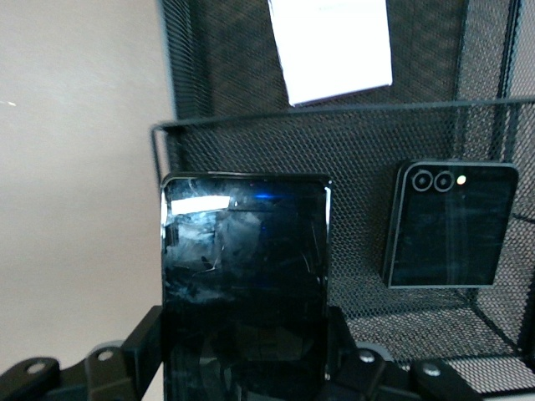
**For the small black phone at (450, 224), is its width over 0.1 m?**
no

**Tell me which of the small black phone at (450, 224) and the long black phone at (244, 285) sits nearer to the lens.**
The long black phone is nearer the lens.

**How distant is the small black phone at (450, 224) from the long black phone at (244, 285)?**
My estimate is 0.138 m.

